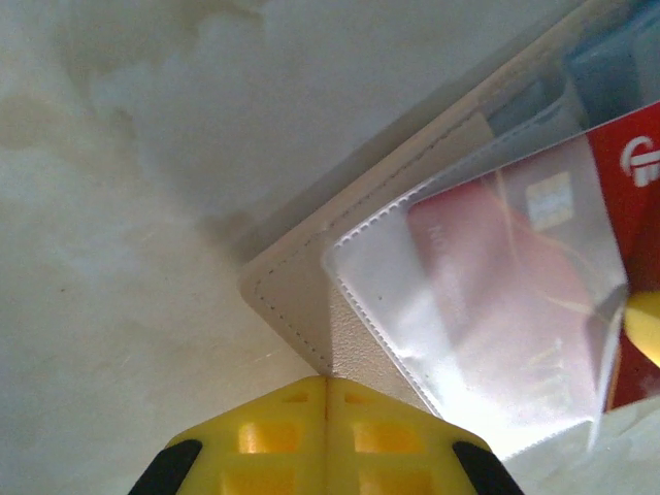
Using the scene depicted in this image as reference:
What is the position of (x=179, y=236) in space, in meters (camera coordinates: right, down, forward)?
(-0.027, -0.003, 0.076)

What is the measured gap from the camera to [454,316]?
9.2cm

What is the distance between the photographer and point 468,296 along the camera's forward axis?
3.54 inches

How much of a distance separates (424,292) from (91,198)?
6.7cm

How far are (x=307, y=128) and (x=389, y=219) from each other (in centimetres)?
2.4

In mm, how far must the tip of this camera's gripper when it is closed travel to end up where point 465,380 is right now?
36

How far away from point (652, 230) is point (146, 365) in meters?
0.112

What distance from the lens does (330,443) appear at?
0.208 ft

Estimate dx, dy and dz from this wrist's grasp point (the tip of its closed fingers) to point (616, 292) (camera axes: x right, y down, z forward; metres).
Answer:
(0.068, -0.024, 0.001)

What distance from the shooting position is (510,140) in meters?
0.081

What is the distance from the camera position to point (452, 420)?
4.22 inches

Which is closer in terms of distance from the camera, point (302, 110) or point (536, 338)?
point (302, 110)

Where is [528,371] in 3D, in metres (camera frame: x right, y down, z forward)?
(0.053, 0.031, 0.104)

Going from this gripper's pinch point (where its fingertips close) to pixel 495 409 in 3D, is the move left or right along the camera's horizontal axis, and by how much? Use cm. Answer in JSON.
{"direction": "right", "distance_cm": 4.5}

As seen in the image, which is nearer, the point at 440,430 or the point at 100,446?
the point at 440,430

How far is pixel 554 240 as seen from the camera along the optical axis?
87 millimetres

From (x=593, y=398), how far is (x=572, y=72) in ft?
0.287

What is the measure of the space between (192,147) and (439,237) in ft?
0.167

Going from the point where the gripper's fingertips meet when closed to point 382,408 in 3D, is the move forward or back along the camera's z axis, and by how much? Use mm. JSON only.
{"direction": "back", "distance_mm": 19}

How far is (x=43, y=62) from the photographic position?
61 millimetres

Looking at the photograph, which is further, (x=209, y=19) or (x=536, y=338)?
(x=536, y=338)

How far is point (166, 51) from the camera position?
0.064m

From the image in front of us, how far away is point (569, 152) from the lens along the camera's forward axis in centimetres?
8.0

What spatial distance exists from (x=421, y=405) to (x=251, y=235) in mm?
62

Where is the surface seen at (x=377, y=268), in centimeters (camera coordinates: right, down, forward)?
(1.1, 0.4, 8.5)
